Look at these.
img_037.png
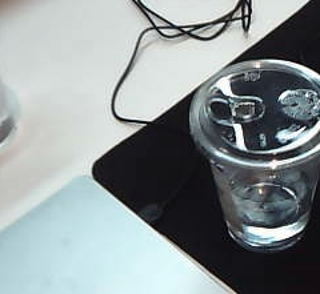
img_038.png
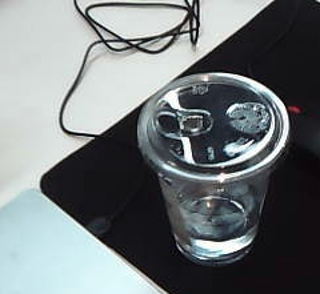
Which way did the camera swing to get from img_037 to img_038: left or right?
right
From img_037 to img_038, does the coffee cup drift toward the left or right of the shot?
left
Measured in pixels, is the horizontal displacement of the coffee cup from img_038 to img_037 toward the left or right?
right
